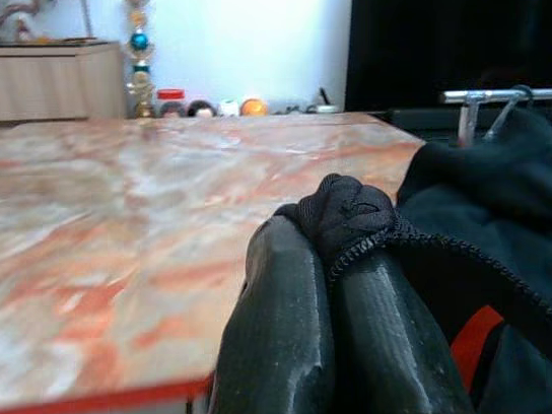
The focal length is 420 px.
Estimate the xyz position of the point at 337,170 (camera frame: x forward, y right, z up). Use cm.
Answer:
(63.3, 9.5, 5.5)

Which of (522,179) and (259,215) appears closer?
(522,179)

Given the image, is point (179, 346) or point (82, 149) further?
point (82, 149)

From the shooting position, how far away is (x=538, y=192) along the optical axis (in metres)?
0.347

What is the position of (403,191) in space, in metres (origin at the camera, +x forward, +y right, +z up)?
(0.470, 0.148, 0.018)

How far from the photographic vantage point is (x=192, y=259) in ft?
1.268

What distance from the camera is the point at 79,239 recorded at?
0.425 m

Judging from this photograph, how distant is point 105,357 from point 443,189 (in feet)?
1.122

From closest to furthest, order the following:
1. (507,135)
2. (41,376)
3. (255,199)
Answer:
(41,376), (507,135), (255,199)

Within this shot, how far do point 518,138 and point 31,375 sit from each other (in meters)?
0.447

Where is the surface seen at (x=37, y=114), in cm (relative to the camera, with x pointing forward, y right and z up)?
(99.7, -57.5, 22.3)

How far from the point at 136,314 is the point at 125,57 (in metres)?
1.354

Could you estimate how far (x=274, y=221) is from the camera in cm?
9.7

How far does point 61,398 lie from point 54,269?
0.161 meters

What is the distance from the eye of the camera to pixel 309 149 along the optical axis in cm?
74.6

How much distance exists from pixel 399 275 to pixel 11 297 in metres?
0.360

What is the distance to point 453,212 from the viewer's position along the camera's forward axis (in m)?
0.369

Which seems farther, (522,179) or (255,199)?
(255,199)

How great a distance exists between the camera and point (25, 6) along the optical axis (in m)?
1.191

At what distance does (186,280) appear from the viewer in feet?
1.161

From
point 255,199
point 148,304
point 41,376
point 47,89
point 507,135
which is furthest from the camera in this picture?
point 47,89

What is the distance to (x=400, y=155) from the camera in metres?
0.715

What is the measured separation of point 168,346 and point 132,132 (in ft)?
2.252
